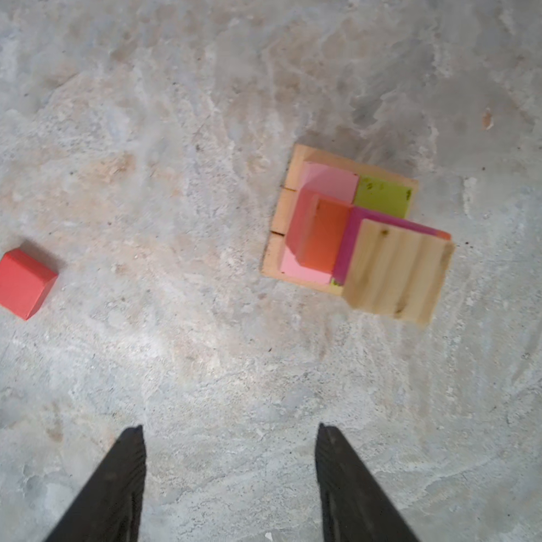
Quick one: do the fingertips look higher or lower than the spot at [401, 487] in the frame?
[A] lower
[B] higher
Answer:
[B] higher
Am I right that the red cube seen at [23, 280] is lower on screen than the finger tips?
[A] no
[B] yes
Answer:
[A] no
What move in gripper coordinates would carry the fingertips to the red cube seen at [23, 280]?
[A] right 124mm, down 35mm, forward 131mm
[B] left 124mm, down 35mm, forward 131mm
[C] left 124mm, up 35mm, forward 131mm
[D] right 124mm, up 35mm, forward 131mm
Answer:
[B] left 124mm, down 35mm, forward 131mm
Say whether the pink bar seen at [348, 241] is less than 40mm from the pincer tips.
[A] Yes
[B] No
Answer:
[B] No
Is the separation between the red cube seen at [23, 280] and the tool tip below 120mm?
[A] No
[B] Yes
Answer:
[A] No
